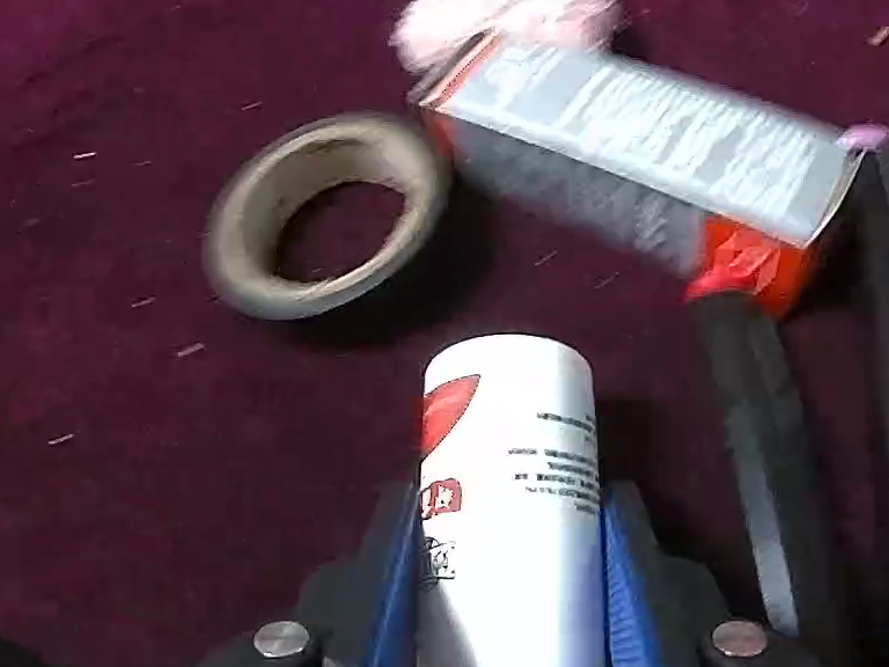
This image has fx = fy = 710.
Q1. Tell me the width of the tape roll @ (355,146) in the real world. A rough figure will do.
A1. 6 centimetres

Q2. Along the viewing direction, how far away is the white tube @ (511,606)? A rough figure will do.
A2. 10 centimetres

